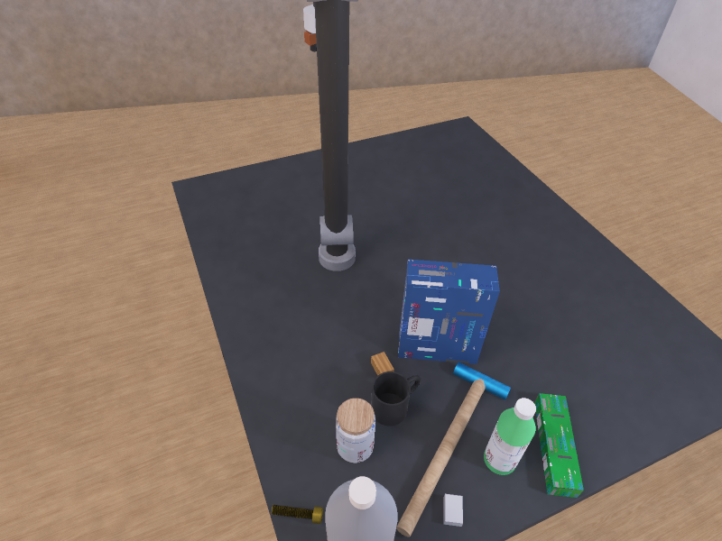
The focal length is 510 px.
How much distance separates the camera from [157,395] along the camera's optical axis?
6.239ft

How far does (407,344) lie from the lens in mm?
1017

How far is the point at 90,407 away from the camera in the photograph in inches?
73.39

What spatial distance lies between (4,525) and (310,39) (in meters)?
1.714

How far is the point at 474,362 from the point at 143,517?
123.0 centimetres

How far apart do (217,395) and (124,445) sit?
1.138ft

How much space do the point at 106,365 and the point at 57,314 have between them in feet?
1.282

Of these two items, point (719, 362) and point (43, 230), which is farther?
point (43, 230)

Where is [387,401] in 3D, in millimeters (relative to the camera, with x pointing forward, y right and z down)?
(976, 51, 253)

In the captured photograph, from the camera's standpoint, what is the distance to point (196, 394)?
1907mm

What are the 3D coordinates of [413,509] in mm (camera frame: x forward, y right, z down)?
(818, 85, 387)

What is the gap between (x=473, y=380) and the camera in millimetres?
995

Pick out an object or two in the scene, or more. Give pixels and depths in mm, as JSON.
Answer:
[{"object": "box", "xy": [558, 446], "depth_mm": 885}, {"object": "bottle", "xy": [511, 437], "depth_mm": 794}, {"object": "jar", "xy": [355, 430], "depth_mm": 812}, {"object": "mug", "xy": [392, 393], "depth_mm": 988}]

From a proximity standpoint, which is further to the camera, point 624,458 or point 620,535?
point 620,535

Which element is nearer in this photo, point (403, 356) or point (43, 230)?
point (403, 356)

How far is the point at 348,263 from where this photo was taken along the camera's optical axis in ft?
3.985

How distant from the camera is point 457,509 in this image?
0.827 meters

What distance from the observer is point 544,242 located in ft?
4.276
